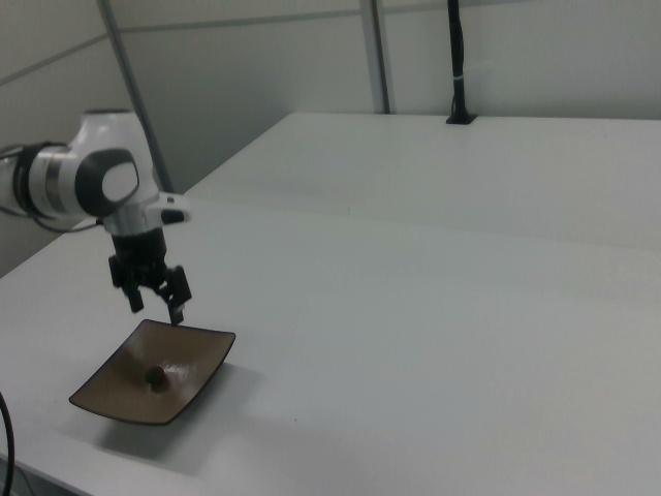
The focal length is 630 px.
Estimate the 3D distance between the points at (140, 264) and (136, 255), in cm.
1.5
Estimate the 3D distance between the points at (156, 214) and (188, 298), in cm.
14.4
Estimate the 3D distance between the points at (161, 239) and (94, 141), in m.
0.20
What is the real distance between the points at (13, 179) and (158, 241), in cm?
22.2
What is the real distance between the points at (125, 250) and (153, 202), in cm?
8.6
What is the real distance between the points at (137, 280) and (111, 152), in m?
0.25
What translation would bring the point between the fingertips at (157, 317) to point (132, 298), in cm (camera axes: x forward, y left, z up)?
0.4, 4.2, 3.2
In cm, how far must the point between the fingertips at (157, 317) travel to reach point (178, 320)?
5.8
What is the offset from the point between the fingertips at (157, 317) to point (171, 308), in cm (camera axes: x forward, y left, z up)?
-4.5, -3.5, 2.0
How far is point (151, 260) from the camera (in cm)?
95.5
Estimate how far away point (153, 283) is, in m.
0.97
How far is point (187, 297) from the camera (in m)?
0.98
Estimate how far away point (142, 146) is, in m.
0.89
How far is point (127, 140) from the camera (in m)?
0.87
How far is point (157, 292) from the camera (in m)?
0.98
